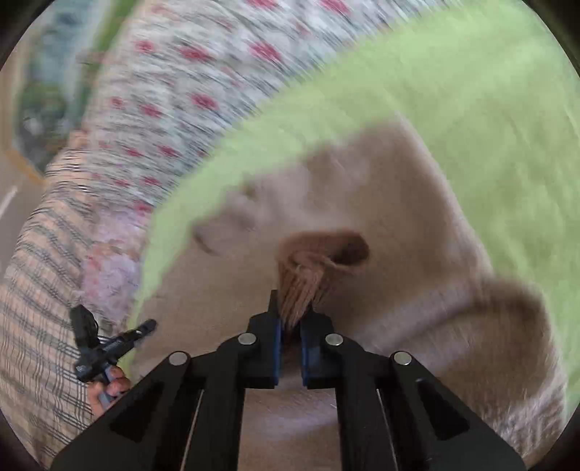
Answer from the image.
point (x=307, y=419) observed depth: 10.5 cm
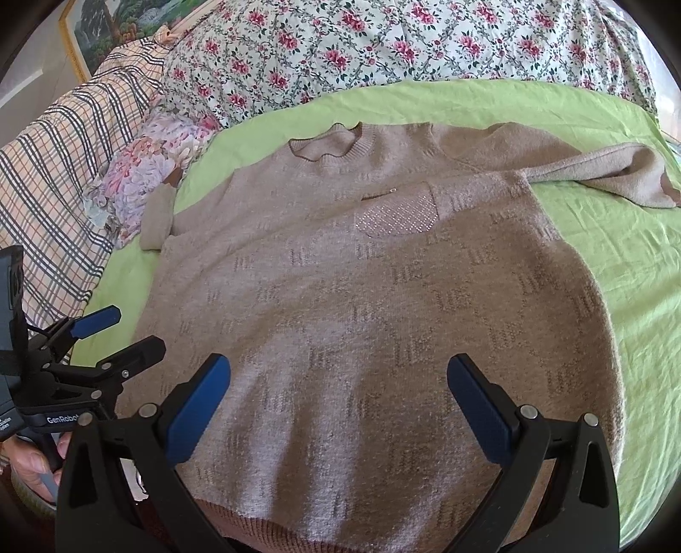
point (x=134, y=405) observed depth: 19.7 cm
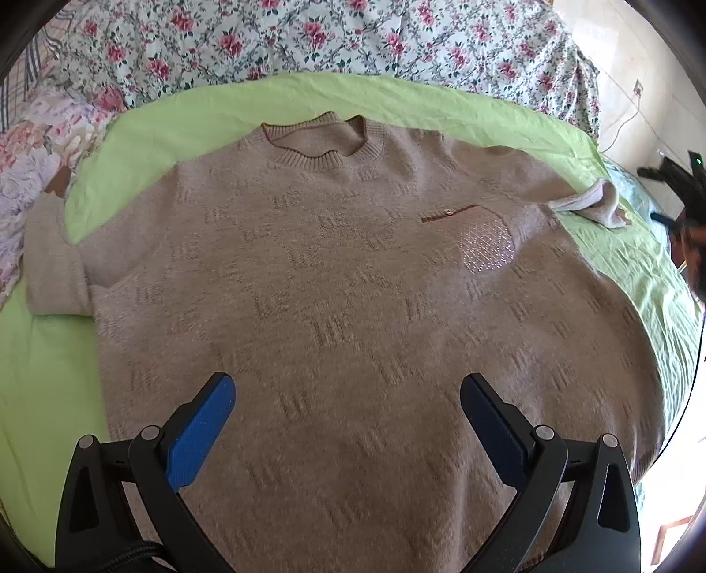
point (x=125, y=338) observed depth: 14.1 cm
